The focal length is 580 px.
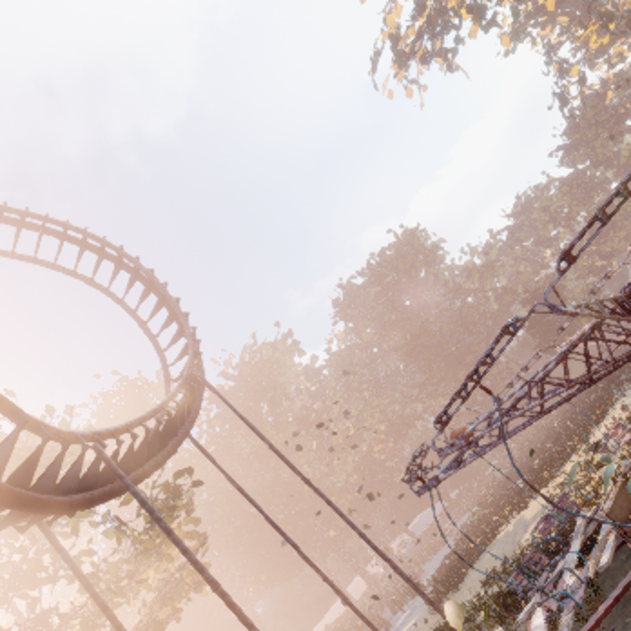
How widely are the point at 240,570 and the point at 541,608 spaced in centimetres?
6571

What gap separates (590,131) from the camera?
6067 centimetres

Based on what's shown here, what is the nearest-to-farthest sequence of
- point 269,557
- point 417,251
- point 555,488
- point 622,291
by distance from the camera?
1. point 622,291
2. point 555,488
3. point 269,557
4. point 417,251

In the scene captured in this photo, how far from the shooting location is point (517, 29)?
194ft

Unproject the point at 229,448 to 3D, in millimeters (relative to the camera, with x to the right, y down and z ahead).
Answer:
(-10431, 16125, 67580)

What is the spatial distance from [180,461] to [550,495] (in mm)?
45247

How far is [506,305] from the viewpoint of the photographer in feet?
208

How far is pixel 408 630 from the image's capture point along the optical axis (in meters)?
27.1

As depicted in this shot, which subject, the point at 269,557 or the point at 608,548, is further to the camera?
the point at 269,557

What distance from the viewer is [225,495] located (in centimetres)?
6752

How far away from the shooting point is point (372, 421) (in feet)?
256

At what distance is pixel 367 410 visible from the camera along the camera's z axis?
2934 inches

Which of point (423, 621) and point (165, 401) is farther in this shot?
point (423, 621)

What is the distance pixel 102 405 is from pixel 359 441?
110 ft

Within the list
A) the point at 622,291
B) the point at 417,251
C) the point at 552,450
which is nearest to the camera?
the point at 622,291

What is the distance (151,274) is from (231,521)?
47.9 m

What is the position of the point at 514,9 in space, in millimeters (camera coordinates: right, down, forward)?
(11625, -17934, 36644)

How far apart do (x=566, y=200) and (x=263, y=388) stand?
42.9 meters

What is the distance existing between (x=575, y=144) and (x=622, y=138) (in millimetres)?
4410

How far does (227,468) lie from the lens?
65997mm

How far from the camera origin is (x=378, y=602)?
159ft

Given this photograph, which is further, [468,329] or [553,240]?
[553,240]

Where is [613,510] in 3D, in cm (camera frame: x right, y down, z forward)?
(554, 370, 1100)
